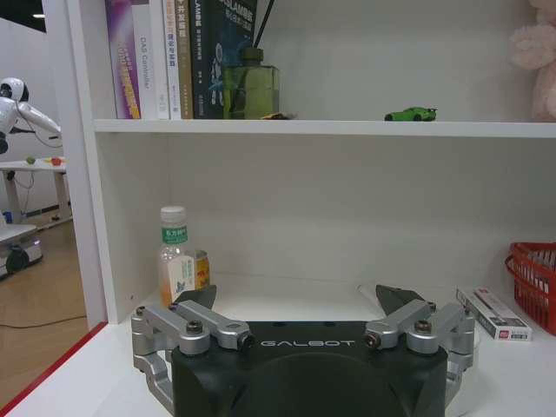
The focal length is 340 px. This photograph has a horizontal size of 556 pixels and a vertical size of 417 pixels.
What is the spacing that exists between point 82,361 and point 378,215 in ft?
1.91

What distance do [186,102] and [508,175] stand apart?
614 mm

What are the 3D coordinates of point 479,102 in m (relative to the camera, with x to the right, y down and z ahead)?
(0.379, -0.208, 0.639)

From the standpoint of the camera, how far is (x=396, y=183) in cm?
69.5

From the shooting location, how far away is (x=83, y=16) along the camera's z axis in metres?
0.48

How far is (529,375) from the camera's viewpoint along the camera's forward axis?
1.571 feet

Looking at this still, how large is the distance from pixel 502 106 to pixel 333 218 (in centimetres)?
38.3

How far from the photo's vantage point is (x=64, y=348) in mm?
1693

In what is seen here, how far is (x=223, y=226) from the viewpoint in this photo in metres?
0.78

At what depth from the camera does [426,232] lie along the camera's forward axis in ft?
2.33

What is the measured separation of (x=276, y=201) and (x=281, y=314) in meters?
0.24

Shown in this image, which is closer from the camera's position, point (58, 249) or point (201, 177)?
point (201, 177)

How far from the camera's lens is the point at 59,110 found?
75.5cm

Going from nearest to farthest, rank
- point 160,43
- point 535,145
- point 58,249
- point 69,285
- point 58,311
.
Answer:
point 160,43
point 535,145
point 58,311
point 69,285
point 58,249

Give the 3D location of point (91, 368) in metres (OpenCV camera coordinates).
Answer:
(-0.266, 0.221, 0.482)

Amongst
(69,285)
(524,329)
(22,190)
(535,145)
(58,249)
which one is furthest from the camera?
(22,190)

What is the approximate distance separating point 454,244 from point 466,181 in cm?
13.4

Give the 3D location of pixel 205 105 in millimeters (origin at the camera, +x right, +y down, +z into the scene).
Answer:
(-114, -168, 531)

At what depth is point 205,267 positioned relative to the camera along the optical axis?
26.33 inches

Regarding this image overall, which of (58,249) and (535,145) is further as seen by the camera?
(58,249)

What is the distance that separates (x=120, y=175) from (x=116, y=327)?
0.26 metres

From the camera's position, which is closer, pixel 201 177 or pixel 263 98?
pixel 263 98

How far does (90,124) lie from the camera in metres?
0.51
